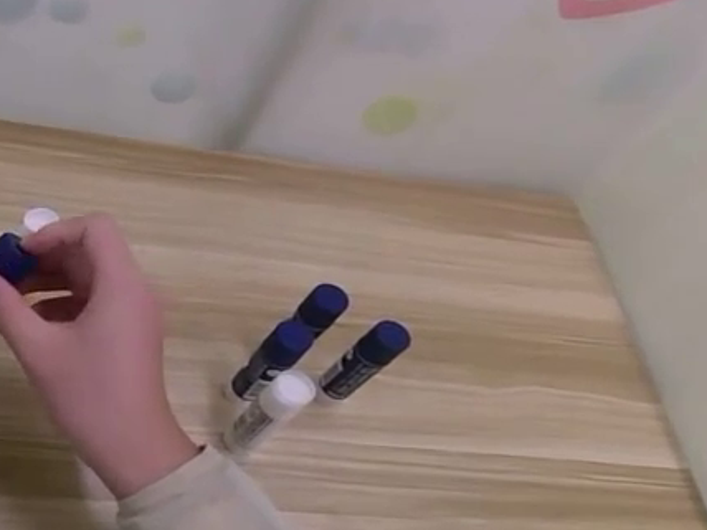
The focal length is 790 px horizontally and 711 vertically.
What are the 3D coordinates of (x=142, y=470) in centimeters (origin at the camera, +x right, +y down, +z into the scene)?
(-9.4, 10.6, 35.6)

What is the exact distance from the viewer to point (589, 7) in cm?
68.8

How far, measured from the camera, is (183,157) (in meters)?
0.696

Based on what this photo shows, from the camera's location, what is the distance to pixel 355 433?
0.592 meters

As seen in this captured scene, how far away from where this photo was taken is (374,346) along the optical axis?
54.1 centimetres

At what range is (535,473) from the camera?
25.28 inches

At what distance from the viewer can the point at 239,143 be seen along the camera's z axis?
0.718 m

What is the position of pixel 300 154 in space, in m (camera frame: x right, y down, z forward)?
(-0.048, -0.110, 0.745)

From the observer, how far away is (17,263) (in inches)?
15.13

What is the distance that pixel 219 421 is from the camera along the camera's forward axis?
54.7 centimetres

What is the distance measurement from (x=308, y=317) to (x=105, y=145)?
27.2 centimetres

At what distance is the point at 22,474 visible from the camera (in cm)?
45.5

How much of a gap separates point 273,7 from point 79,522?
1.377 feet

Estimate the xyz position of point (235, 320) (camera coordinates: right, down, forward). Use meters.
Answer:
(-0.087, 0.046, 0.608)

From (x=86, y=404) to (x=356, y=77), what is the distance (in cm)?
43.6
